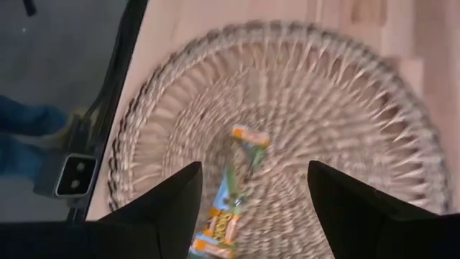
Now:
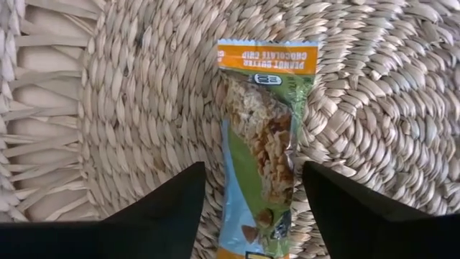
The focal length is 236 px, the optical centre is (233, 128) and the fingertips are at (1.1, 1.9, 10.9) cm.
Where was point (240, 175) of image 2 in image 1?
[229, 178]
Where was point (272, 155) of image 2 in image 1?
[243, 172]
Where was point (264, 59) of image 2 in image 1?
[250, 136]
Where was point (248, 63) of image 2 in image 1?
[243, 136]
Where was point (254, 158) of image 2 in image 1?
[234, 173]
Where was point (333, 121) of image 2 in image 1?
[273, 168]
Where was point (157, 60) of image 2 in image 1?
[208, 125]
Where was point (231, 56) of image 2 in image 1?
[237, 133]
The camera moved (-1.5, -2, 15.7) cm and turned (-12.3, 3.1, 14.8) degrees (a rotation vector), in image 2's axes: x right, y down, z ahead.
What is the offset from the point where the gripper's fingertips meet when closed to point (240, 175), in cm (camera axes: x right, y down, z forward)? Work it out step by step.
In image 1: (229, 178)
Lens distortion: small
Without the rotation = (229, 178) rotated by (12.3, -3.1, -14.8) degrees = (223, 128)
Parallax in y = 128 - 175 = -47 px
Pixels from centre = 128 - 128 = 0 px
Depth = (focal length · move down - pixels from centre · move ahead) / parallax = (236 · (-2) - 0 · 15.7) / (-47) = (-472 - 0) / (-47) = -472 / (-47) = 10.0 cm
Right of the camera = (x - centre x) · depth / focal length = (240 - 233) · 10.0 / 236 = 0.3 cm
Down from the camera = (y - centre y) · depth / focal length = (175 - 128) · 10.0 / 236 = 2.0 cm
From the fingertips = (right, down, depth) - fingertips = (0.3, 2.0, 10.0) - (1.1, 1.9, 10.9) = (-0.8, 0.1, -0.9) cm
Between the fingers? yes
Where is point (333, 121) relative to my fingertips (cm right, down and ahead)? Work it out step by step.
In image 1: (273, 168)
Lens distortion: small
Without the rotation = (273, 168) rotated by (12.3, -3.1, -14.8) degrees = (262, 108)
Parallax in x = 262 - 333 = -71 px
Pixels from centre = 262 - 233 = 29 px
Depth = (focal length · move right - pixels from centre · move ahead) / parallax = (236 · (-1.5) - 29 · 15.7) / (-71) = (-354 - 455.3) / (-71) = -809.3 / (-71) = 11.4 cm
Right of the camera = (x - centre x) · depth / focal length = (333 - 233) · 11.4 / 236 = 4.8 cm
Down from the camera = (y - centre y) · depth / focal length = (121 - 128) · 11.4 / 236 = -0.3 cm
From the fingertips = (right, down, depth) - fingertips = (4.8, -0.3, 11.4) - (1.1, 1.9, 10.9) = (3.7, -2.2, 0.5) cm
Between the fingers? no
